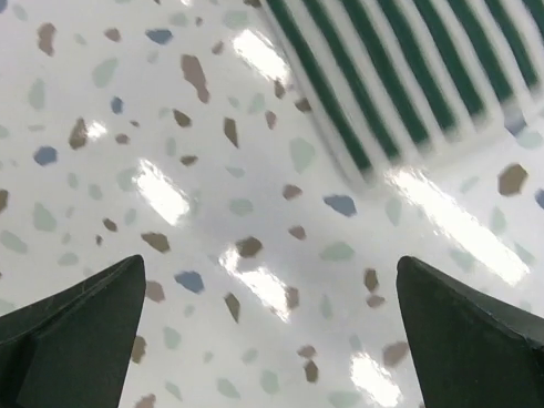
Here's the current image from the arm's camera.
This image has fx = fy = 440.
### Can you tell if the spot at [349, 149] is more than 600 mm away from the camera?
no

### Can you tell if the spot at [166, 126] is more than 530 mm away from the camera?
no

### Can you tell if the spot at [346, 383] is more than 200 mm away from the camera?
yes

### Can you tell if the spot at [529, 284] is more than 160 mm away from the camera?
yes

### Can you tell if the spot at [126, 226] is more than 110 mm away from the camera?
yes

